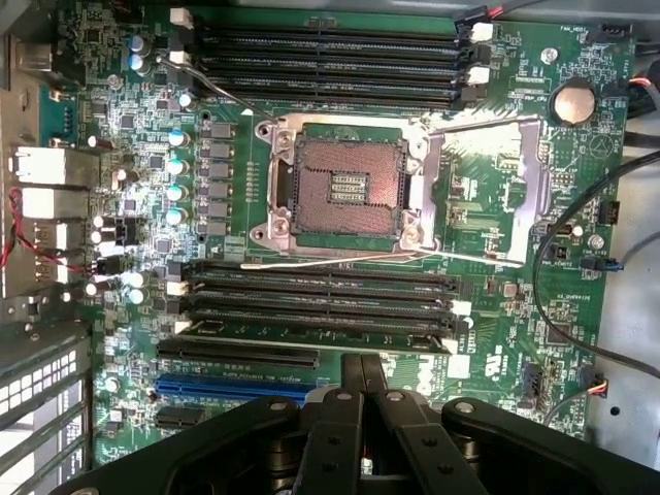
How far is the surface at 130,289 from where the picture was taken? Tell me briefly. Close to 22.9 cm.
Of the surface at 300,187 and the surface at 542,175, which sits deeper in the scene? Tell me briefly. The surface at 300,187 is the more distant one.
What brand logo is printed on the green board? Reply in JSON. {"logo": "DELL"}
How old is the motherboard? Can't tell from the photo.
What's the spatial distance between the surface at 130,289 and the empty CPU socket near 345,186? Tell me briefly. Estimated: 13.5 cm.
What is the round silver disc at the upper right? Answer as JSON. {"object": "coin cell battery"}
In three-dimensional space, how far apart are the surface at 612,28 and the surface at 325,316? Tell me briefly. Approximately 20.7 cm.
